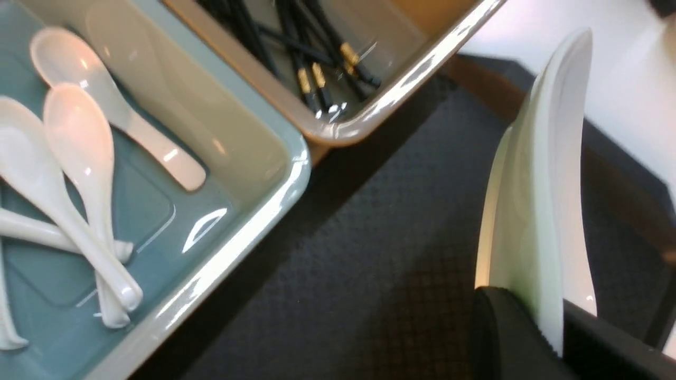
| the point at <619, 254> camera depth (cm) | 40 |
